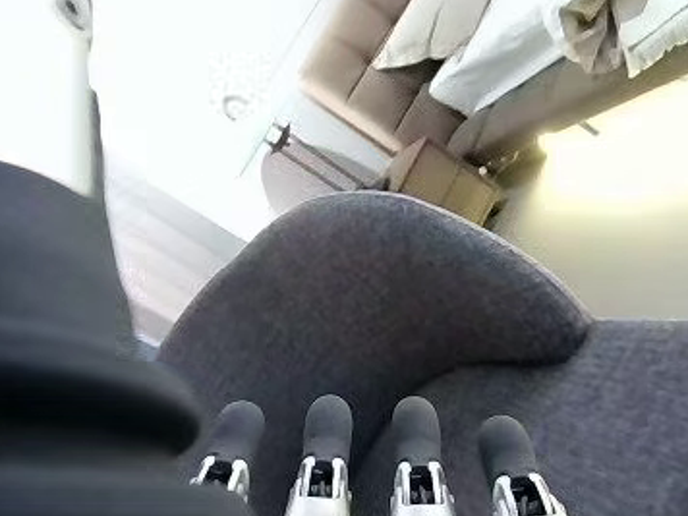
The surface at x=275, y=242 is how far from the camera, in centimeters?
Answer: 92.7 centimeters
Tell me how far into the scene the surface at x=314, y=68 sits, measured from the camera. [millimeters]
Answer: 2209 millimeters
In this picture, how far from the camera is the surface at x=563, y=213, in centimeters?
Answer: 174.9 centimeters
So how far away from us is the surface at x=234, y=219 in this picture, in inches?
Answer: 83.0 inches
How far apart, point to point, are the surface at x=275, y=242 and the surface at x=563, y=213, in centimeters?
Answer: 111.0 centimeters
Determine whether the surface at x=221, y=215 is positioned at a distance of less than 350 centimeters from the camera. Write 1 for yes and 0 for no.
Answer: 1
